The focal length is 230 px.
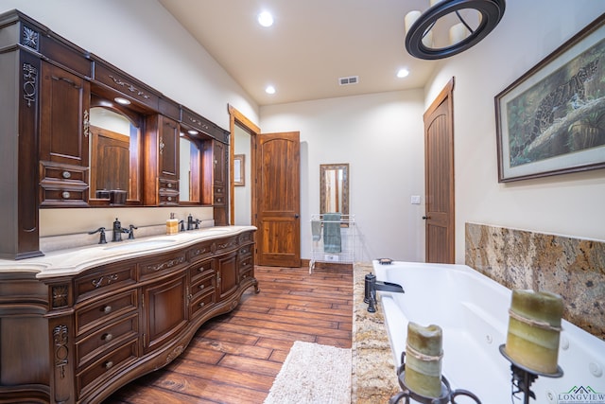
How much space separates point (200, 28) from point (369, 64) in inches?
78.4

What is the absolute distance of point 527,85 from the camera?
4.37 feet

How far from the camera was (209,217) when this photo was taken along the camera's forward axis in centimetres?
277

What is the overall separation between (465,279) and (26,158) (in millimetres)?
2748

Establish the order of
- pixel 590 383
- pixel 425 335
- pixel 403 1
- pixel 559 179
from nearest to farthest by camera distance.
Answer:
pixel 425 335 < pixel 590 383 < pixel 559 179 < pixel 403 1

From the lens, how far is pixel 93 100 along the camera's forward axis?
5.12 ft

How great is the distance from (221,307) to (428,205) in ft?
9.49

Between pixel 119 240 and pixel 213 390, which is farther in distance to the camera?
pixel 119 240

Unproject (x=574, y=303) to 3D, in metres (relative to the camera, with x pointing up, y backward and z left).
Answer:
(-0.45, -1.04, -1.22)

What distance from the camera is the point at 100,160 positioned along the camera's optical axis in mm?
1618

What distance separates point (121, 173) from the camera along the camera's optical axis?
5.78 ft

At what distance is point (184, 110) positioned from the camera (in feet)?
7.32

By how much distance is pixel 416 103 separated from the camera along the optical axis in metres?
3.59

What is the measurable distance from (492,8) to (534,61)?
1.76 feet

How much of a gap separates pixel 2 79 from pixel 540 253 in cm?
283

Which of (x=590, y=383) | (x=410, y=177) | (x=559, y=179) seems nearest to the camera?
(x=590, y=383)

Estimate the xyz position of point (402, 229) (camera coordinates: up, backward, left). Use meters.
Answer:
(-0.43, -3.63, -1.56)

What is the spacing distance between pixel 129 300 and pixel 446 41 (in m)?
3.59

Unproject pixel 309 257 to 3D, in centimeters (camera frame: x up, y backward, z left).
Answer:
(-96, -399, -12)

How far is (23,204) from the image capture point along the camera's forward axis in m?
1.11

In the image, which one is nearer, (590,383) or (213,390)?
(590,383)

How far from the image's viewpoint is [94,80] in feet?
4.77

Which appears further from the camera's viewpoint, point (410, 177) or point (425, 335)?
point (410, 177)
